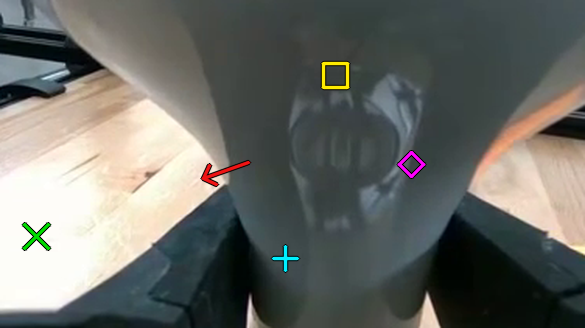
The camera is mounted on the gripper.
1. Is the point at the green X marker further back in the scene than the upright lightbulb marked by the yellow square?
yes
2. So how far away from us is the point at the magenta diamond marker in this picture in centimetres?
6.4 centimeters or so.
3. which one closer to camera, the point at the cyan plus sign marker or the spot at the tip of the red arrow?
The point at the cyan plus sign marker is closer.
